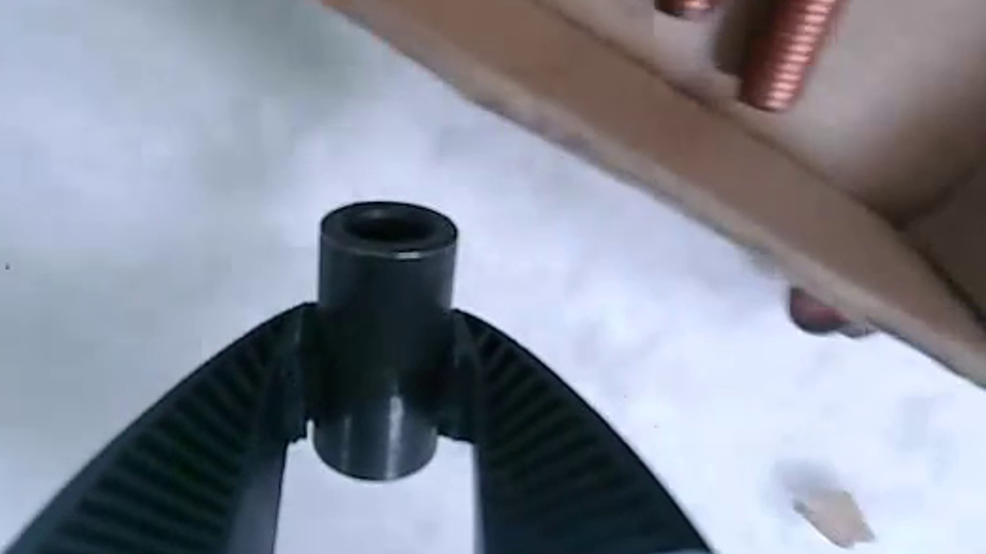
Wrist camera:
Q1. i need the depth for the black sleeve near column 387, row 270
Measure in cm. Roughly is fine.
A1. 11 cm

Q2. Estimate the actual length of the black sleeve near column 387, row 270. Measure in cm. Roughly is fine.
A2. 4 cm

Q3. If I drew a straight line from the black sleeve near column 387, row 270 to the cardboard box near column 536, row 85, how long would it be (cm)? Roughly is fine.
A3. 3 cm

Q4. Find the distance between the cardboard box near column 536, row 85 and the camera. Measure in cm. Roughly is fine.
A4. 11 cm

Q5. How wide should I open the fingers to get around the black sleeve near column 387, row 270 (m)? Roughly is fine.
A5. 0.02 m

